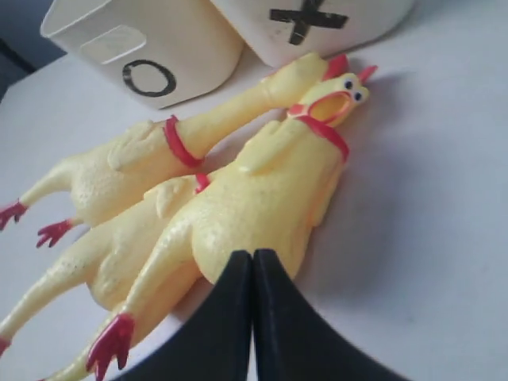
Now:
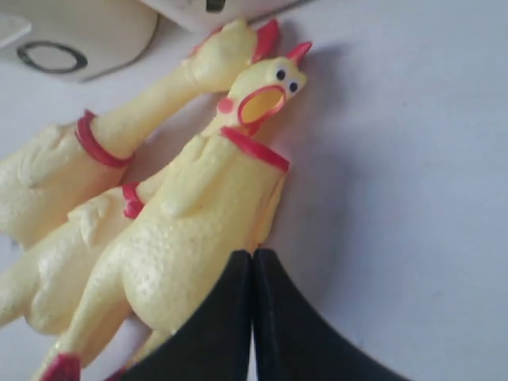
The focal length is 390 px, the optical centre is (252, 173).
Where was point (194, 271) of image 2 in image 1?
[261, 217]
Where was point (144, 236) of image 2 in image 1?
[218, 191]
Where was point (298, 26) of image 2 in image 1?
[364, 62]
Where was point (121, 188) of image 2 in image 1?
[194, 175]
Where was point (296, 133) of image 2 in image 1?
[355, 142]
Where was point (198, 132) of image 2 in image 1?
hidden
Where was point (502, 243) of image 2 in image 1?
out of view
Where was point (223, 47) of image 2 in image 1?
[299, 69]
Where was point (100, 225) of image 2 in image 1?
[173, 199]
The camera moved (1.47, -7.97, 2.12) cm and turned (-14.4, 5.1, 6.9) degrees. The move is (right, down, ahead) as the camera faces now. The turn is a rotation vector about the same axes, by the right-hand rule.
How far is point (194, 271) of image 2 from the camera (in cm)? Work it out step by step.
Match in image 1: (261, 217)
Lens distortion: small
Corrected for the turn = (261, 217) rotated by (14.4, -5.1, -6.9) degrees = (225, 119)
Disparity in y = 119 - 271 = -152 px
Pixels from centre = 119 - 173 = -54 px
Depth = (focal length * move down - pixels from centre * move ahead) / disparity = (390 * (-7.97) - (-54) * 2.12) / (-152) = (-3108.3 - (-114.48)) / (-152) = -2993.82 / (-152) = 19.7 cm
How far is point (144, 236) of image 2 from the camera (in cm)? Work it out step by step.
Match in image 1: (218, 191)
Lens distortion: small
Corrected for the turn = (218, 191) rotated by (14.4, -5.1, -6.9) degrees = (178, 98)
Disparity in y = 98 - 236 = -138 px
Pixels from centre = 98 - 173 = -75 px
Depth = (focal length * move down - pixels from centre * move ahead) / disparity = (390 * (-7.97) - (-75) * 2.12) / (-138) = (-3108.3 - (-159)) / (-138) = -2949.3 / (-138) = 21.4 cm
